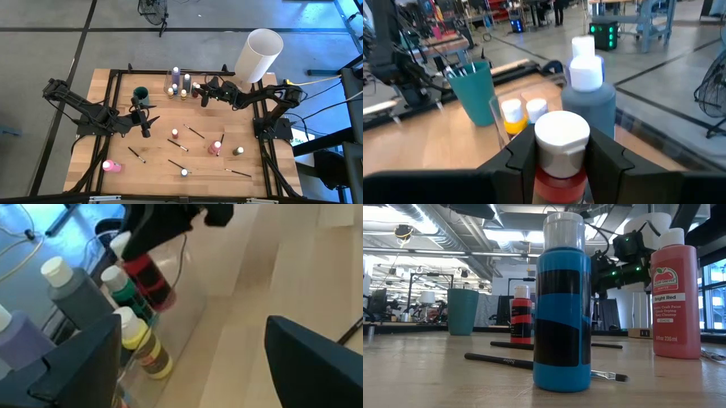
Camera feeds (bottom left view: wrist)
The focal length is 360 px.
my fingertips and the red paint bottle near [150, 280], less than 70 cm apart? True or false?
True
